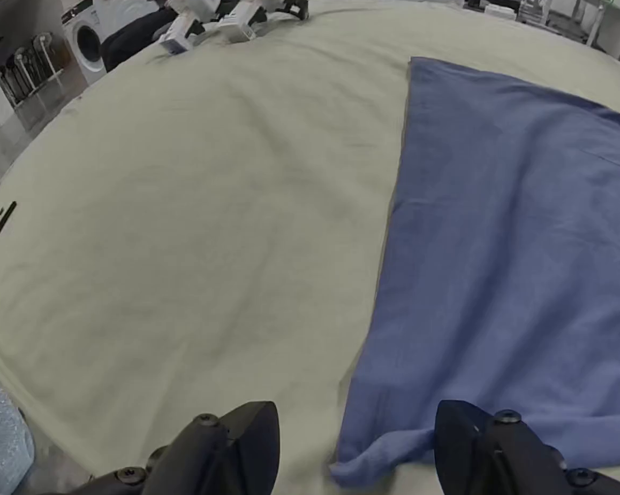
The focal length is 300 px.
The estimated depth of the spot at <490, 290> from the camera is 16 centimeters.
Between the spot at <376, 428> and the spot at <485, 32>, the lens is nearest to the spot at <376, 428>.
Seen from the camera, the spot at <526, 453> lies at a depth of 5 centimeters.
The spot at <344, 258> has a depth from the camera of 19 centimeters.
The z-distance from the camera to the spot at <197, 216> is 24 centimeters.
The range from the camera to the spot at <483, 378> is 13 centimeters.
